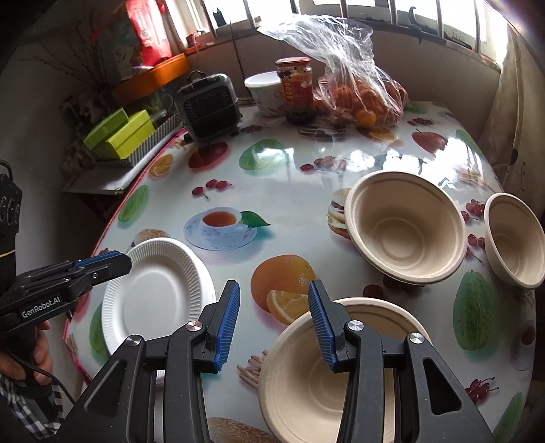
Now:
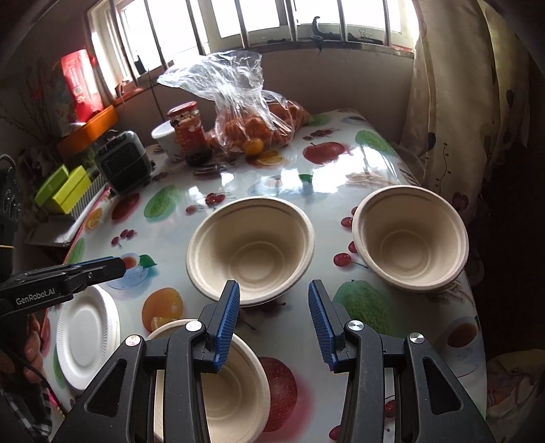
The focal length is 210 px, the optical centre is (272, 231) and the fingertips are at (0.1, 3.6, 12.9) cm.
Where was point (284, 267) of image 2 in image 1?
[425, 250]
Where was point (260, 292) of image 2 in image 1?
[406, 271]
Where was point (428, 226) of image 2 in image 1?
[520, 236]
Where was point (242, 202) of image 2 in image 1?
[392, 173]
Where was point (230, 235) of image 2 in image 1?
[374, 205]
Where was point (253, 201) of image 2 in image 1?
[403, 175]
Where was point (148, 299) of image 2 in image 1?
[260, 266]
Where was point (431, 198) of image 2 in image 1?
[528, 212]
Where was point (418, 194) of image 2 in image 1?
[520, 206]
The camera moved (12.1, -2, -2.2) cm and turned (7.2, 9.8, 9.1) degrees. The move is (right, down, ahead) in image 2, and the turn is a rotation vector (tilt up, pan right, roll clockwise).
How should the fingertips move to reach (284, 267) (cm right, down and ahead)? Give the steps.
Match in image 1: (425, 250)
Lens distortion: too large to triangulate
Depth ≈ 22.8 cm
Right of the camera = (x − centre x) × depth ÷ focal length = (284 − 272) × 22.8 ÷ 210 = 1.3 cm
Down from the camera = (y − centre y) × depth ÷ focal length = (267 − 231) × 22.8 ÷ 210 = 3.9 cm
From the fingertips = (right, down, depth) − fingertips = (1.3, 3.9, 22.8) − (0.1, 3.6, 12.9) = (1.2, 0.3, 9.9) cm
If I closed now, would that point be between the fingertips? no
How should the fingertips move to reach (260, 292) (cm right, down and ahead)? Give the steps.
Match in image 1: (406, 271)
Lens distortion: too large to triangulate
Depth ≈ 21.3 cm
Right of the camera = (x − centre x) × depth ÷ focal length = (260 − 272) × 21.3 ÷ 210 = -1.2 cm
Down from the camera = (y − centre y) × depth ÷ focal length = (292 − 231) × 21.3 ÷ 210 = 6.2 cm
From the fingertips = (right, down, depth) − fingertips = (-1.2, 6.2, 21.3) − (0.1, 3.6, 12.9) = (-1.3, 2.6, 8.4) cm
If I closed now, would that point be between the fingertips? no
